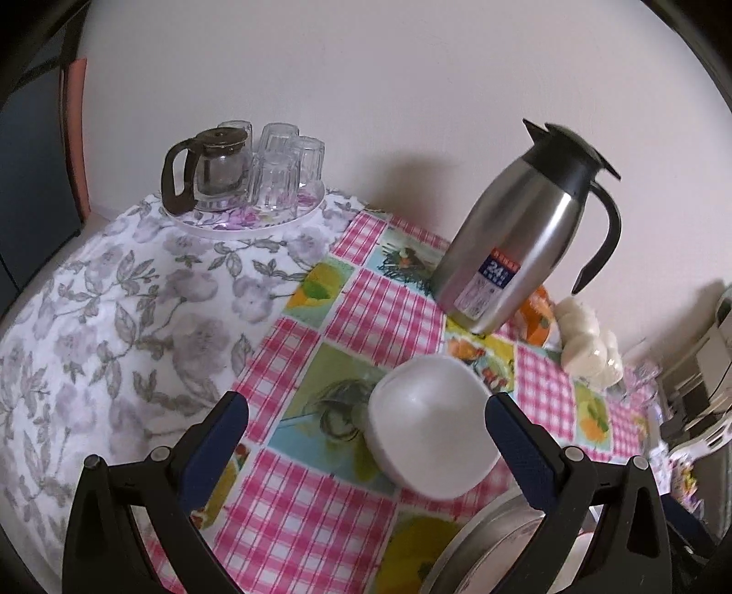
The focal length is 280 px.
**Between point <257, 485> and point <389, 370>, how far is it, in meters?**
about 0.166 meters

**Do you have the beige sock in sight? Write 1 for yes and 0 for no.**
0

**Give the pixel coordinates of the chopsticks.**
not found

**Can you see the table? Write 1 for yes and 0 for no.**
1

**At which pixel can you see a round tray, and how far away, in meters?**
<256, 217>, 0.342 meters

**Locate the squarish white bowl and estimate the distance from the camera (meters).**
<433, 427>, 0.249 meters

